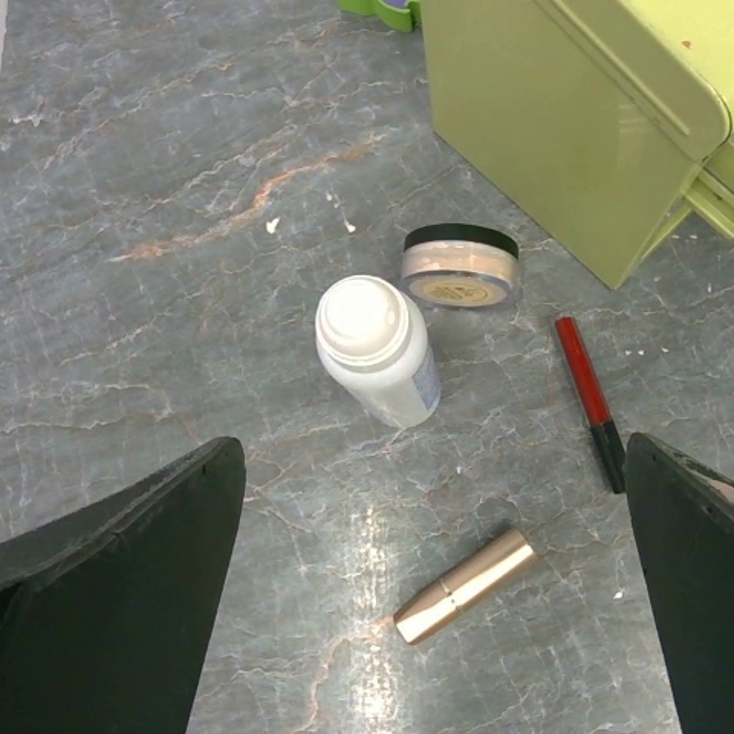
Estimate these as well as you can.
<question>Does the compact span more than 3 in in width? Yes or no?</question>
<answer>no</answer>
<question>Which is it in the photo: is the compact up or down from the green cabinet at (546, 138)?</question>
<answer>down</answer>
